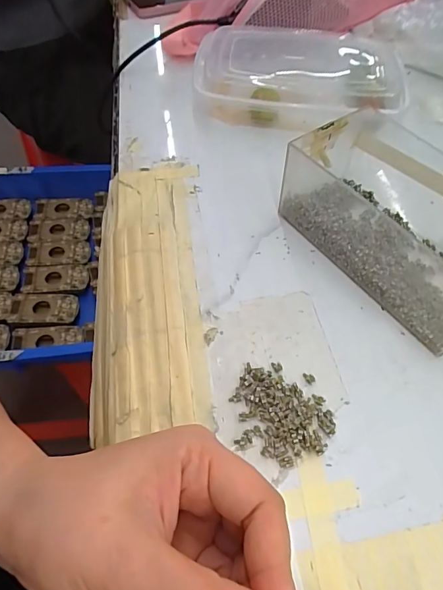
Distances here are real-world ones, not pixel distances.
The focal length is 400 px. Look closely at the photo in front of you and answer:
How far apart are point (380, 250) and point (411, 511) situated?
18.1cm

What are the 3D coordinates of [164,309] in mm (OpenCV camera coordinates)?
(-41, 10, 291)

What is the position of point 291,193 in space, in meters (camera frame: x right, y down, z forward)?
(0.059, -0.086, 0.340)

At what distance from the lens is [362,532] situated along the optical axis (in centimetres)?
22.2

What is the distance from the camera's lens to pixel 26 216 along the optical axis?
714 millimetres

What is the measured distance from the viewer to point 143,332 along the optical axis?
280mm

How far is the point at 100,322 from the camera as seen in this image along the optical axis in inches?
11.69

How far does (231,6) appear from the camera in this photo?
1.536ft

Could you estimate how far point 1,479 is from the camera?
0.167 m

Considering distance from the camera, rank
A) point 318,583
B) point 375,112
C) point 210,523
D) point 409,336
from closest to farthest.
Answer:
point 210,523
point 318,583
point 409,336
point 375,112

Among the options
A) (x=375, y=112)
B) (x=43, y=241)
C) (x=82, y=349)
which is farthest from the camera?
(x=43, y=241)

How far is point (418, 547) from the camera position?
219 mm

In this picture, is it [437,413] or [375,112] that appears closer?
[437,413]

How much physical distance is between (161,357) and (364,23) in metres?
0.507

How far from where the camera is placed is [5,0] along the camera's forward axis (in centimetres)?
64.3

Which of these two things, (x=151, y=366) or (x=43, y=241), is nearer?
(x=151, y=366)

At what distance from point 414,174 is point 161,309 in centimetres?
22.6

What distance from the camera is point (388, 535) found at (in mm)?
221

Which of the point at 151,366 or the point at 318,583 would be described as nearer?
the point at 318,583

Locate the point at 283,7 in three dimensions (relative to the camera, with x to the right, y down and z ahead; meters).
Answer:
(0.072, -0.334, 0.470)

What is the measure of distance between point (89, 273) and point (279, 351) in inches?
17.98

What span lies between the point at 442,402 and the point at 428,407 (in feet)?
0.037

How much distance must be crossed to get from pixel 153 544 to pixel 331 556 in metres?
0.128
